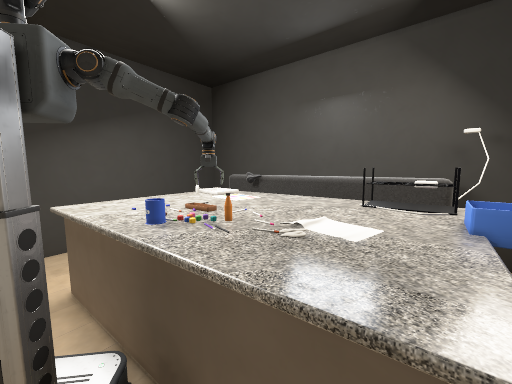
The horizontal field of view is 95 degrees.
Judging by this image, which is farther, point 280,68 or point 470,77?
point 280,68

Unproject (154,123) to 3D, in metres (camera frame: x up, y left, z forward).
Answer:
(1.084, 1.607, 3.707)

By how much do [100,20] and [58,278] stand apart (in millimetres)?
2642

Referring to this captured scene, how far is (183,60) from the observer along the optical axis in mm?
3387

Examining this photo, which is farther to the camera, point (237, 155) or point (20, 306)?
point (237, 155)

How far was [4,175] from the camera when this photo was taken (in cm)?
58.4

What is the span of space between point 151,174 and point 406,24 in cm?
383.2

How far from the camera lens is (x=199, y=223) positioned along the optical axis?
128.0 cm

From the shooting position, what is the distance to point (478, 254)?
2.647 feet

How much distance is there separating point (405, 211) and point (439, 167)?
1503mm

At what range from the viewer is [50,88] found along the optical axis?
674mm

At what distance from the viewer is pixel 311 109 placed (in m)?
3.370

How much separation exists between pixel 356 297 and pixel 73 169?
11.454ft

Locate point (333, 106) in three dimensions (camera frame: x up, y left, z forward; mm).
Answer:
(1160, -1051, 3177)

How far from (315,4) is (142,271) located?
2680 millimetres

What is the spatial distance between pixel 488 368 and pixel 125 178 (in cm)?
382.6

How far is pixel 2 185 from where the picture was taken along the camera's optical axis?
57.7 centimetres

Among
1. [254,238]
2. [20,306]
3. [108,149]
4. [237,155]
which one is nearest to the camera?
[20,306]

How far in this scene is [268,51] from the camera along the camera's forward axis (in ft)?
10.307

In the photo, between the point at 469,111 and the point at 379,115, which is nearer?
the point at 469,111

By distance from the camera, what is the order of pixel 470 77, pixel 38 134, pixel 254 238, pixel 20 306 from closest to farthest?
pixel 20 306, pixel 254 238, pixel 470 77, pixel 38 134

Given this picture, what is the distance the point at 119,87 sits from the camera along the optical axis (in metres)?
0.746

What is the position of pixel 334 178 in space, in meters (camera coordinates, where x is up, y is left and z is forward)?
(0.174, -1.013, 3.023)
